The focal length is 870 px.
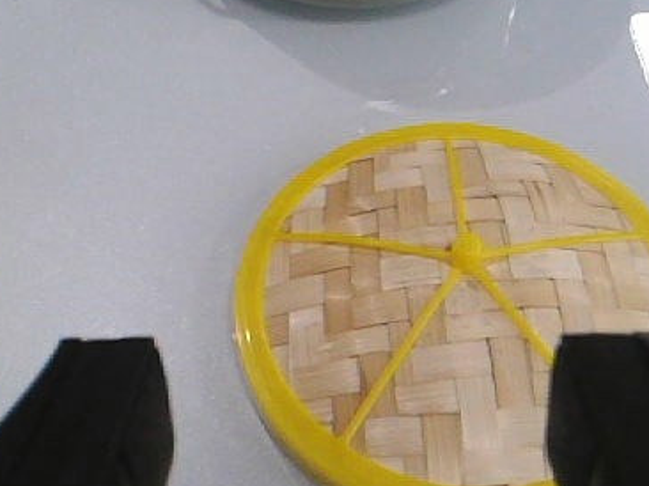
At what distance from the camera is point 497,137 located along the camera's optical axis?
47.8cm

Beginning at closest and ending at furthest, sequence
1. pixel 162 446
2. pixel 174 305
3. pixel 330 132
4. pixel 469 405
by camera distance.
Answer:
pixel 162 446, pixel 469 405, pixel 174 305, pixel 330 132

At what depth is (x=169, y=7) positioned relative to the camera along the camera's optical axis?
585mm

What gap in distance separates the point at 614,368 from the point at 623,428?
1.0 cm

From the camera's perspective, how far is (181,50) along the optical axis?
1.833ft

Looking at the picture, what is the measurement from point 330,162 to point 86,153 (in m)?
0.146

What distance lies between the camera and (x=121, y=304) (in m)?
0.444

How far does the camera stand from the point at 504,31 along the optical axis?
22.28 inches

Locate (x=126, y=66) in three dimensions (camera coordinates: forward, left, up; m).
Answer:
(0.550, 0.126, 0.112)

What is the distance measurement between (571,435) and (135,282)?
372mm

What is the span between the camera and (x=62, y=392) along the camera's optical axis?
0.097 meters

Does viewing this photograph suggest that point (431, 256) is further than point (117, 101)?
No

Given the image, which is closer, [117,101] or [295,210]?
[295,210]

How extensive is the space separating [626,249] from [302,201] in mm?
163

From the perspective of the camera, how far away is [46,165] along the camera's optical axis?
0.500 m

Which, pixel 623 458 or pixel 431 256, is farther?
pixel 431 256

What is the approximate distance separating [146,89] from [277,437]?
24.4 cm

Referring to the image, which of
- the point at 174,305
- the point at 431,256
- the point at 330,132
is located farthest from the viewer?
the point at 330,132

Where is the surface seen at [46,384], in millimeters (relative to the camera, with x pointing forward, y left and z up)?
(99, 31, -15)

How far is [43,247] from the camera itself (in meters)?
0.466

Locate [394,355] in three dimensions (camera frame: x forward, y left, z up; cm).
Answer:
(38.8, -3.1, -4.9)

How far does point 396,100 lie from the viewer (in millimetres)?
529
